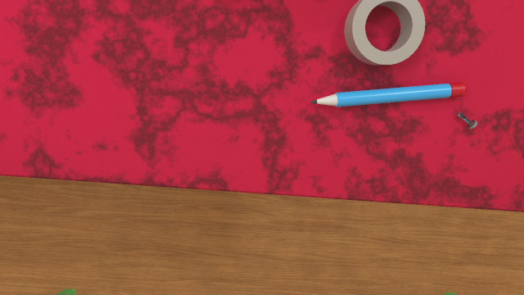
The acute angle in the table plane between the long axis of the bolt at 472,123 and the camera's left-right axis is 36 deg.
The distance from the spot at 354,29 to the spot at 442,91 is 0.08 m.
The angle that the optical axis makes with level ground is 78 deg.
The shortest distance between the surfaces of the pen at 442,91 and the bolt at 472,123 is 0.01 m.
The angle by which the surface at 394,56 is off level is 0 deg.
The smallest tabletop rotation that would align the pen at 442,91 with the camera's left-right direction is 4 deg.
